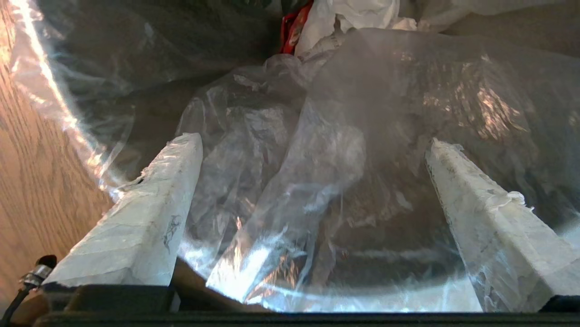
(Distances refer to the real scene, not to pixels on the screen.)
- Estimate the distance that separates the spot at pixel (63, 191) and the spot at pixel (87, 226). Answer in a sentence.
- I get 7.3 cm.
- How far off is the spot at pixel (63, 191) from whoever took this picture? Tell me briefly.
- About 48.3 cm from the camera.
- If I'm looking through this camera, how far away is the spot at pixel (17, 175)? Answer in a sentence.
- The spot at pixel (17, 175) sits about 47.6 cm away.
- what depth is the spot at pixel (87, 226) at
Tell me briefly.
- Estimated at 51.2 cm.
- Estimate how far from the lens the spot at pixel (36, 180) is. Tell me briefly.
- 47.7 cm from the camera.
- What's the camera's distance to the spot at pixel (60, 174)? Answer in a sentence.
- It's roughly 46.9 cm from the lens.
